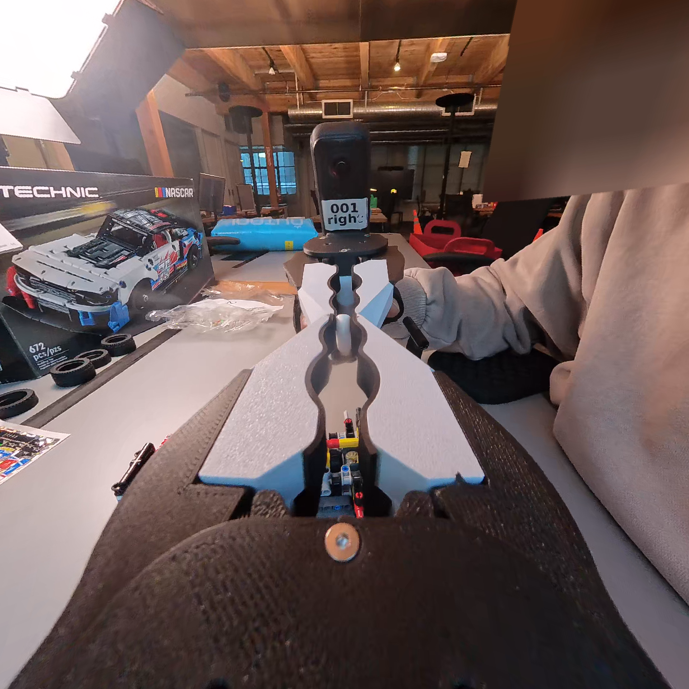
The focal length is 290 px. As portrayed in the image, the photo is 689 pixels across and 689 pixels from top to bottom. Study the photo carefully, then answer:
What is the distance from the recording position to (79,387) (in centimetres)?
38.8

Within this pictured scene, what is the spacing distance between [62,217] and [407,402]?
56.3 centimetres

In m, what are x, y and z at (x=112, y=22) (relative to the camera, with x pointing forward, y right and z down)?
(0.380, -0.304, -0.424)

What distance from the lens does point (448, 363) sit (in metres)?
0.397

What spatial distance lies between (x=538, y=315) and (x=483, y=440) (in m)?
0.377

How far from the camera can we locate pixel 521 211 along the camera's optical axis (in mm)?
1112

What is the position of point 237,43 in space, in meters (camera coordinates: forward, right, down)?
(3.343, -1.235, -3.484)

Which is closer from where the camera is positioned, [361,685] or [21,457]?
[361,685]

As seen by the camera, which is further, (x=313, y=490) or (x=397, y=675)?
(x=313, y=490)

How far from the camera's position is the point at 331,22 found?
3.121 metres

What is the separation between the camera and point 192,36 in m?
3.279

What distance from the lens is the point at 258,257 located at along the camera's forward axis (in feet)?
3.430

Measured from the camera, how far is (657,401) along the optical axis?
0.208 m

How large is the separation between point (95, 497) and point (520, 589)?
0.322 metres

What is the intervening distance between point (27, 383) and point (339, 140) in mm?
514

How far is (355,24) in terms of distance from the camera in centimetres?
311.2

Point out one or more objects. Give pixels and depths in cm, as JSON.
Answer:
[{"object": "plastic bag", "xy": [216, 313], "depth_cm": 54.8}, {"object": "sticker sheet", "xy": [22, 447], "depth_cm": 29.3}]

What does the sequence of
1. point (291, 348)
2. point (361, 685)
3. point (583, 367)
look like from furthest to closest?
point (583, 367) > point (291, 348) > point (361, 685)
